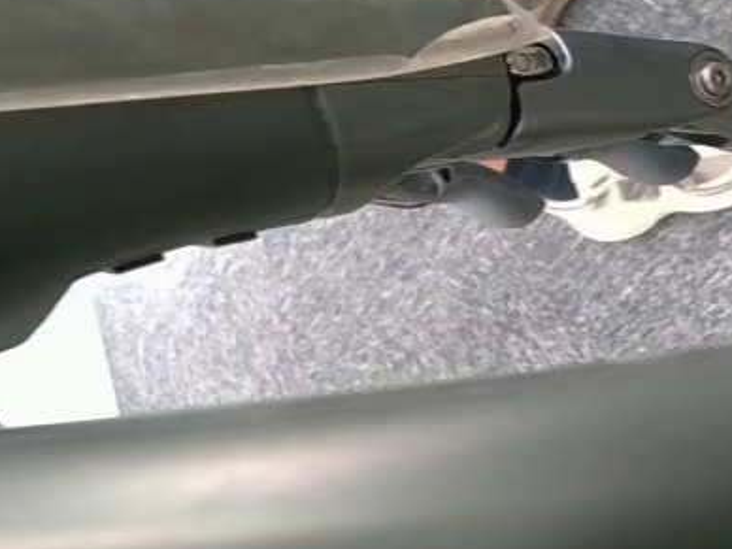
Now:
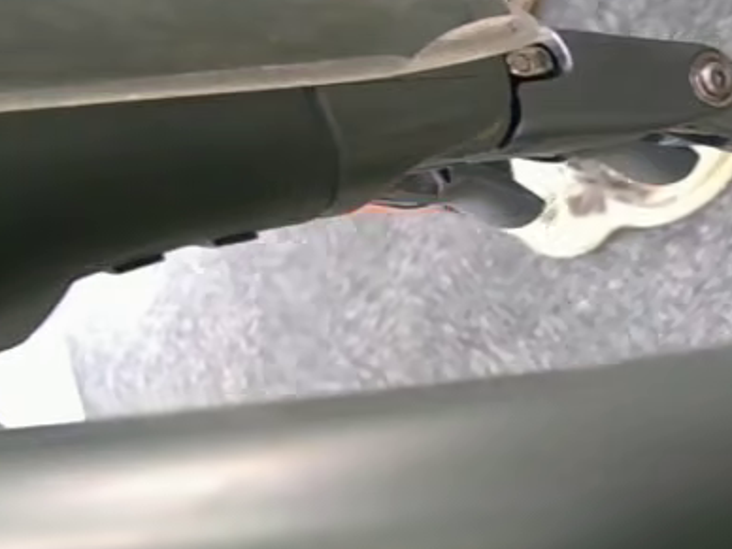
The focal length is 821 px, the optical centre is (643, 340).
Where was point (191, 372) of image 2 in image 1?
[221, 347]
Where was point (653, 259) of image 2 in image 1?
[704, 246]
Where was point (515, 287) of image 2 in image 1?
[558, 271]
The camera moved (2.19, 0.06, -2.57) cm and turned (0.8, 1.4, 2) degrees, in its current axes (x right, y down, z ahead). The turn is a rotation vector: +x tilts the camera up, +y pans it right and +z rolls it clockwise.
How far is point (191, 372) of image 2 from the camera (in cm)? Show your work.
Match in image 1: (221, 347)
Lens distortion: small
With the camera's turn undone = (221, 347) rotated by (-0.8, -1.4, -2) degrees = (196, 374)
Parallax in x = 196 − 191 = 5 px, too small to triangulate
Depth by eye ≈ 110.0 cm
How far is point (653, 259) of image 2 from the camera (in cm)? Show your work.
Match in image 1: (704, 246)
Lens distortion: small
With the camera's turn undone = (704, 246) rotated by (-0.8, -1.4, -2) degrees = (681, 256)
Parallax in x = 681 − 653 = 28 px
Pixels from centre = 681 − 643 = 38 px
Depth = (focal length × move right − pixels from centre × move ahead) ÷ parallax = (821 × 2.19 − 38 × (-2.57)) ÷ 28 = (1797.99 − (-97.66)) ÷ 28 = 1895.65 ÷ 28 = 67.7 cm
